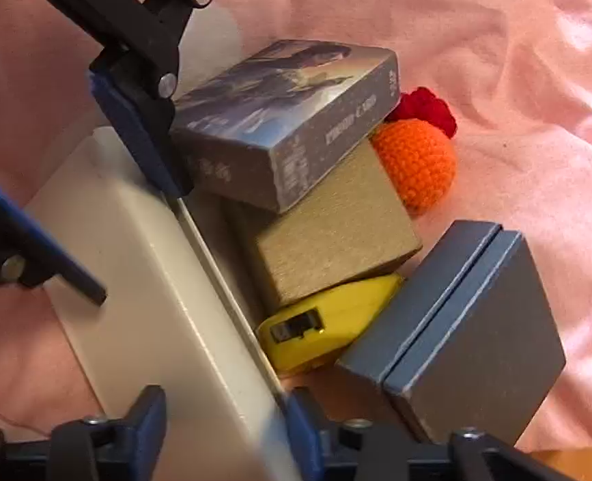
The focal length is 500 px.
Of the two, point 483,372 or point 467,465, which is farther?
point 483,372

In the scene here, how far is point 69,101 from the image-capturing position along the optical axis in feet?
0.578

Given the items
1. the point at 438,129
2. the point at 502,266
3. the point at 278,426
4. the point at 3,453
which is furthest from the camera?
the point at 438,129

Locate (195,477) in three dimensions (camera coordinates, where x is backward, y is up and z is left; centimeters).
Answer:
(-13.0, -6.6, 2.7)

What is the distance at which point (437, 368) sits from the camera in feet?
0.475

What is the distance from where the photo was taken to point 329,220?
18.6 centimetres

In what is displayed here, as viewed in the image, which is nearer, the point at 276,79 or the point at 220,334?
the point at 220,334

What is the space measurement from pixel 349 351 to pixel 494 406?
2.21 inches

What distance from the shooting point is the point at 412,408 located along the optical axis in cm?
14.3

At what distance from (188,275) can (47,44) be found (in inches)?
3.92

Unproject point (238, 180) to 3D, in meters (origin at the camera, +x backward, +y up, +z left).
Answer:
(-0.158, 0.019, 0.018)

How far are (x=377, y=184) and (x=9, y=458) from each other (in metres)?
0.156

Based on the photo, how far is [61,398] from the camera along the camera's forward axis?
0.176 metres

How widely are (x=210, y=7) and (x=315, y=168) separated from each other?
0.081 meters

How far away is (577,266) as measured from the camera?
207mm

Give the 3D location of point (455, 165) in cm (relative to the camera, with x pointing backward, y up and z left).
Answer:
(-21.8, 3.3, -7.1)

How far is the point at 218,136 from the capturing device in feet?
0.508

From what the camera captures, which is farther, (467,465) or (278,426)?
(278,426)

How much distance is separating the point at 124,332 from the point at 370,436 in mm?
90

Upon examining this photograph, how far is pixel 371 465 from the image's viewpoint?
82 millimetres

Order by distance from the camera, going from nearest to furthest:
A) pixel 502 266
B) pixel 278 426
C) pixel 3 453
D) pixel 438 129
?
pixel 3 453, pixel 278 426, pixel 502 266, pixel 438 129

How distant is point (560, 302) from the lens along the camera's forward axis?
20.2 centimetres

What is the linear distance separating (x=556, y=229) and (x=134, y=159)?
0.590ft
